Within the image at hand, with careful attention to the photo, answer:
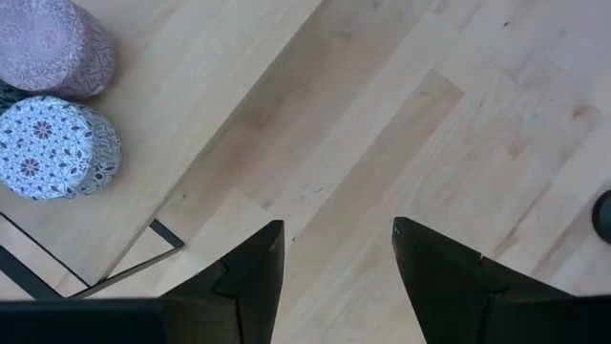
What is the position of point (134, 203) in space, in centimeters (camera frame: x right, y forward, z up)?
(-12.1, 21.5, -1.9)

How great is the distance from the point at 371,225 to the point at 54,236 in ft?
0.951

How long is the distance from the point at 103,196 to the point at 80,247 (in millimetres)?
40

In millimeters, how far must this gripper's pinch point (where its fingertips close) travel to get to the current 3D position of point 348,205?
252

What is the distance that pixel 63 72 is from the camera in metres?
0.176

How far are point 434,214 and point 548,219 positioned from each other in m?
0.133

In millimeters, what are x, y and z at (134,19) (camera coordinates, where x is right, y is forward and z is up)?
(-121, 214, 109)

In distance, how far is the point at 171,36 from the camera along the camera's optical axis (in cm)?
21.4

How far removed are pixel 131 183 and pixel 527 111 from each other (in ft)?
1.353

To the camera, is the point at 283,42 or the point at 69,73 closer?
the point at 69,73

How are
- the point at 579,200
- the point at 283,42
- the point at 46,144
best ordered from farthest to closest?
the point at 579,200 → the point at 283,42 → the point at 46,144

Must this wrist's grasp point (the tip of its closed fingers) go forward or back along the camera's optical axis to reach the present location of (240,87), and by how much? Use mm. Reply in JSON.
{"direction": "forward", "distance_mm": 104}

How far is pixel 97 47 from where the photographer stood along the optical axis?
188 mm

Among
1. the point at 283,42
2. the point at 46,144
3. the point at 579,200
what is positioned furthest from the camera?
the point at 579,200

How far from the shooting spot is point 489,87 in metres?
0.357

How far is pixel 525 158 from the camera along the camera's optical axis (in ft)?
1.167

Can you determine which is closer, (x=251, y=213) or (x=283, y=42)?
(x=283, y=42)

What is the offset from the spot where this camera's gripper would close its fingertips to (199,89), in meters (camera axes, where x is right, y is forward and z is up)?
(-0.086, 0.104, 0.078)

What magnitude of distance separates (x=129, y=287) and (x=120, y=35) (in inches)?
11.22

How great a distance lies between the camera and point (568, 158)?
355mm

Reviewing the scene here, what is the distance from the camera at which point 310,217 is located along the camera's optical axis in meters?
0.358

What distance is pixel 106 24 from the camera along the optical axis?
0.214 meters

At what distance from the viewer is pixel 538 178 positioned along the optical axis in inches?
13.99

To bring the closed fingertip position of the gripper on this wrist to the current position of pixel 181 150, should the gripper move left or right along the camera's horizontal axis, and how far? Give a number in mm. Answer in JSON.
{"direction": "left", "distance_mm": 98}

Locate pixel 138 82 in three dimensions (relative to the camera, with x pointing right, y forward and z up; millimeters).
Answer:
(-118, 214, 64)

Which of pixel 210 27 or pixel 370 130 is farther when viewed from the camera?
pixel 370 130

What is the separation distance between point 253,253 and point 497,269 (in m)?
0.056
